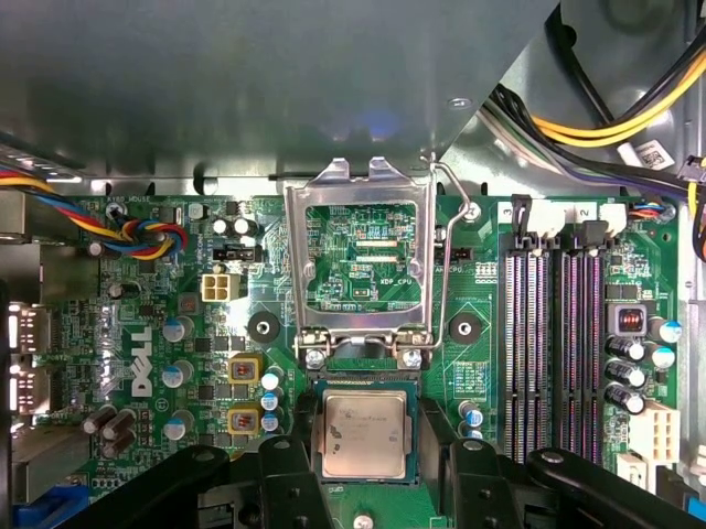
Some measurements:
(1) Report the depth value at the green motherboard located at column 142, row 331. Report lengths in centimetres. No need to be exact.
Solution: 16 centimetres
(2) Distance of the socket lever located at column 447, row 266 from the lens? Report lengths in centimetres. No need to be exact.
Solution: 16 centimetres
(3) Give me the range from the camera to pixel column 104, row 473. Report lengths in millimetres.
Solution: 164 millimetres
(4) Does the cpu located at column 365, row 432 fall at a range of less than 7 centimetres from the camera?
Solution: No
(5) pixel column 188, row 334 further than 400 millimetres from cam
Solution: No
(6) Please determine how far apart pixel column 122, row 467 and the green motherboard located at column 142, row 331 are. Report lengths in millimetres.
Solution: 53 millimetres
